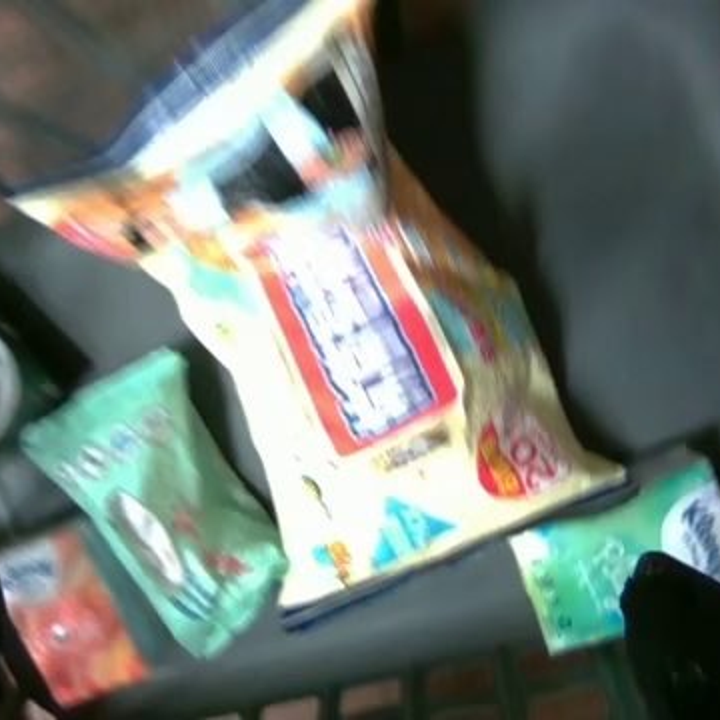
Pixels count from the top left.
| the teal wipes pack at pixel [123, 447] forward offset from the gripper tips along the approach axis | 0.138 meters. |
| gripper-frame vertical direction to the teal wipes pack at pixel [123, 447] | Down. |
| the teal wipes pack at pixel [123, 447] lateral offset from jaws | Left by 0.070 meters. |
